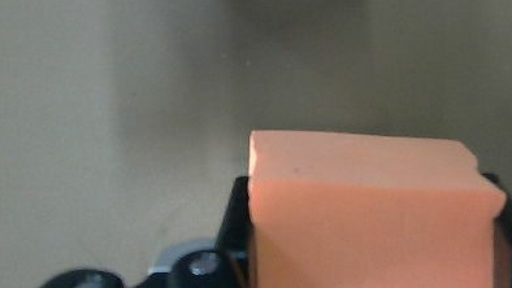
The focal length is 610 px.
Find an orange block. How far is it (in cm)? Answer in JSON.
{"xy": [372, 225], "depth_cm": 12.8}
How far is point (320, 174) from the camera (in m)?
0.133
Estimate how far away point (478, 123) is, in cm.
20.0
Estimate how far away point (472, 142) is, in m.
0.200
